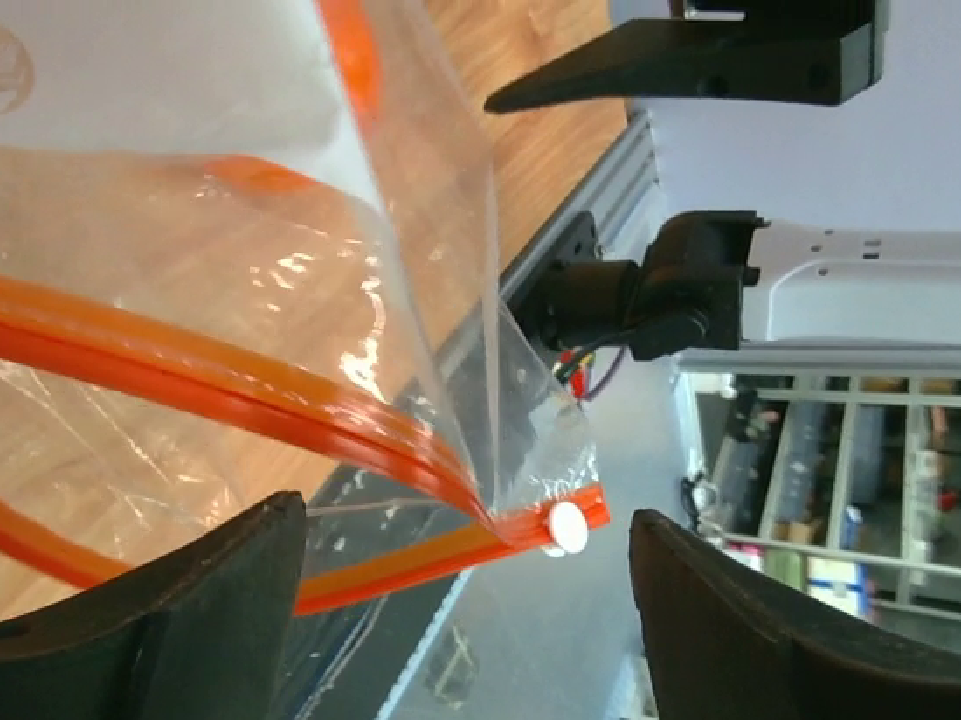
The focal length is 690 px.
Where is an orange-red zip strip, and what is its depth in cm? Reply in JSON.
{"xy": [212, 376], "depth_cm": 9.5}
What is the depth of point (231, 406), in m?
0.097
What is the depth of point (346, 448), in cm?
10.6
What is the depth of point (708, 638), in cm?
10.0
